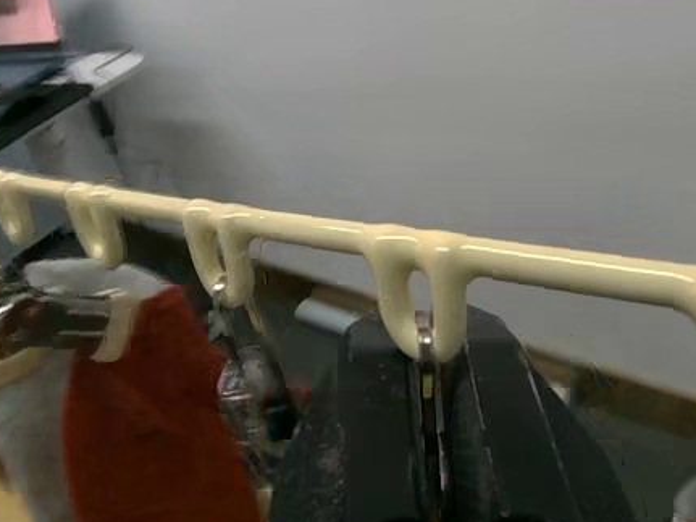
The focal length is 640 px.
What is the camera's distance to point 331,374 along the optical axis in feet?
0.255

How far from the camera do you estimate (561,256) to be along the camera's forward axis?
0.073 m

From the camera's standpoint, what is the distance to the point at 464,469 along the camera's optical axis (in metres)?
0.067

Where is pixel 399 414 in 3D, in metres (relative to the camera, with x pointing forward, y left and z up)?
(0.069, -0.006, -0.017)

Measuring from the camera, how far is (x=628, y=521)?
2.39 inches

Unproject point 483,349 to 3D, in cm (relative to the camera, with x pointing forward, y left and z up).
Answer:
(7.8, -1.7, -1.1)

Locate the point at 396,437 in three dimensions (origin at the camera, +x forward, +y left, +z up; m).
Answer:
(0.066, -0.005, -0.018)

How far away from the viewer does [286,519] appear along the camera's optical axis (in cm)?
6.2

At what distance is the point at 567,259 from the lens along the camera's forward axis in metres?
0.073

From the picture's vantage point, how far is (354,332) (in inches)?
3.40

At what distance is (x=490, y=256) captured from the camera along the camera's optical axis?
7.5cm

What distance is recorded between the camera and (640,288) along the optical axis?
0.231ft
